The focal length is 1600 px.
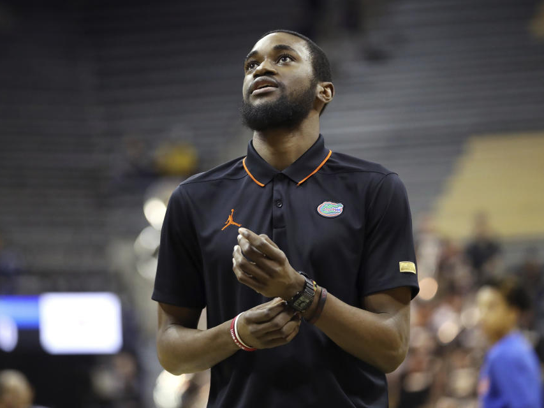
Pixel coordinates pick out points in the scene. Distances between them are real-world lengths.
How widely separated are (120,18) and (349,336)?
124 ft

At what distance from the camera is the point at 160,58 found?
39.5 m

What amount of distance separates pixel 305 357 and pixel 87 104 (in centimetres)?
3444

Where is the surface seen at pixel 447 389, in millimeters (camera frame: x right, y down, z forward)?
(1752, 1851, 15981)

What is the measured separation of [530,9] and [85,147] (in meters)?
10.8

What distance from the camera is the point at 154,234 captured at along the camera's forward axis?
25482 mm

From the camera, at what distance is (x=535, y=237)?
26347 mm

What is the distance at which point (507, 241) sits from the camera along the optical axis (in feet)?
85.4

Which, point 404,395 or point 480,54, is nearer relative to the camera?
point 404,395

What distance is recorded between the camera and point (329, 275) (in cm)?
436

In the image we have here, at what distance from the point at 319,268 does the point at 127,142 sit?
2770cm

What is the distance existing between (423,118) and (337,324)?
28.0 m

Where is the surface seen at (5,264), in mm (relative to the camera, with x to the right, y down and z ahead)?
(-4226, 966, 25403)

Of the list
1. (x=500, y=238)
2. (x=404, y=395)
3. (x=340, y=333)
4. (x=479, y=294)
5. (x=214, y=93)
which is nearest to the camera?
(x=340, y=333)

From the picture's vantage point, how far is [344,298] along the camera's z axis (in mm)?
4397

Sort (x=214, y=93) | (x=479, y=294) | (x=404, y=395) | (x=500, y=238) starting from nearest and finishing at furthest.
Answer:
1. (x=479, y=294)
2. (x=404, y=395)
3. (x=500, y=238)
4. (x=214, y=93)

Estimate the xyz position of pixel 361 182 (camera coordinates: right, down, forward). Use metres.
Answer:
(0.26, -0.06, 4.59)

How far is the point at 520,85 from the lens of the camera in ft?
103

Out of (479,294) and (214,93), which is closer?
(479,294)

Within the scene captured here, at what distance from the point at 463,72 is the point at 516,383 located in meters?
23.9

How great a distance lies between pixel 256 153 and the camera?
15.9ft

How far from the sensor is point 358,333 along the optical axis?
4147 mm

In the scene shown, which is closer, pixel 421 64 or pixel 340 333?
pixel 340 333
